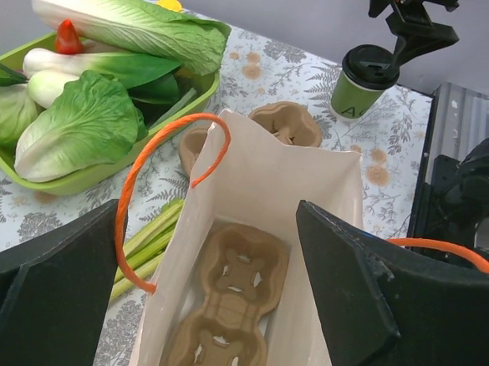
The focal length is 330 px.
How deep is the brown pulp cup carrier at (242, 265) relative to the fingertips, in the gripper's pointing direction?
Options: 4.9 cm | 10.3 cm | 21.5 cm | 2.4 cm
10.3 cm

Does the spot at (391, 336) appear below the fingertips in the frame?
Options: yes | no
yes

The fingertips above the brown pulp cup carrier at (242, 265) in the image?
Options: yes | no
yes

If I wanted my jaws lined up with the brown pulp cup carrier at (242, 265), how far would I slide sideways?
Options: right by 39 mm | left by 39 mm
right by 39 mm

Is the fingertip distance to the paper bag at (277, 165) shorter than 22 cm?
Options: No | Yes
Yes

